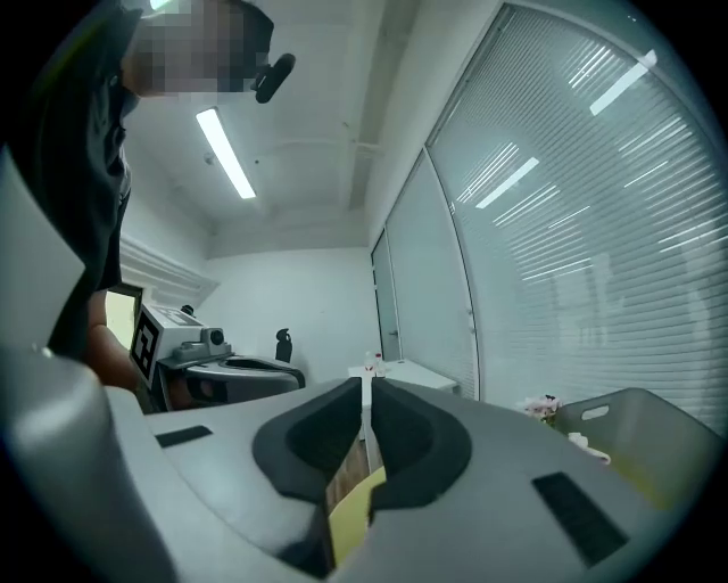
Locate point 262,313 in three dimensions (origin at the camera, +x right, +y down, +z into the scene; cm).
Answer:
(-167.5, 38.1, 257.6)

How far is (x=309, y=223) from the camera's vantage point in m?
2.984

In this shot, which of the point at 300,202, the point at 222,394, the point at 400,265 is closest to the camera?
the point at 222,394

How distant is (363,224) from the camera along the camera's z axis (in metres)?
3.097

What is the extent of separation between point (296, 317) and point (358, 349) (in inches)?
44.34

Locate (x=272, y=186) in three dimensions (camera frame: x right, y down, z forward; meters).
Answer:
(-1.505, -1.713, 2.377)

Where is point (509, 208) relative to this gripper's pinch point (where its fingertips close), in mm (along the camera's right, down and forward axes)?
(595, -385, 432)

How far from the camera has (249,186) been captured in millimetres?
1620

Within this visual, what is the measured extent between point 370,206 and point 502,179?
7.841 feet

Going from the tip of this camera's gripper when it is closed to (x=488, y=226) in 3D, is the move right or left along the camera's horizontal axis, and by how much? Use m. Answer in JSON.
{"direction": "right", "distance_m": 0.575}

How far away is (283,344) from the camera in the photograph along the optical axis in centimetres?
205.1

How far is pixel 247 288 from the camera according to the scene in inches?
103.00

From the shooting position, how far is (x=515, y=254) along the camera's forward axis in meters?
0.543

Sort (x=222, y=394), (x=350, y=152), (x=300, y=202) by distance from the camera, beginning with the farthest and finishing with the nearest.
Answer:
(x=300, y=202) > (x=350, y=152) > (x=222, y=394)

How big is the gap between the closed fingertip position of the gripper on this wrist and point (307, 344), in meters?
2.746

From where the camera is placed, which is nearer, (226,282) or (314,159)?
(314,159)

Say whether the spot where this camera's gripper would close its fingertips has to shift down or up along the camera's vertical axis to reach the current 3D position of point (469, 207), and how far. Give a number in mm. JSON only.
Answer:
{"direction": "up", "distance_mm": 481}

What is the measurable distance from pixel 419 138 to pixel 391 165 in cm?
61.7

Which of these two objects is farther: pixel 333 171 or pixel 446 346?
pixel 333 171

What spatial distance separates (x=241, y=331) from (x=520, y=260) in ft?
11.004

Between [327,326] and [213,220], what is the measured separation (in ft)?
10.112

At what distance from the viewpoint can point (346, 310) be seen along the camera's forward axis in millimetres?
2762

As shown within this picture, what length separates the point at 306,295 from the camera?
273.4 centimetres

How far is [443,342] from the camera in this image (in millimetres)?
1055

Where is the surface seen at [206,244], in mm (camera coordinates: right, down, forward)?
(-3034, -891, 2565)

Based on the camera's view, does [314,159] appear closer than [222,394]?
No

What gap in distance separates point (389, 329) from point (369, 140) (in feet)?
8.570
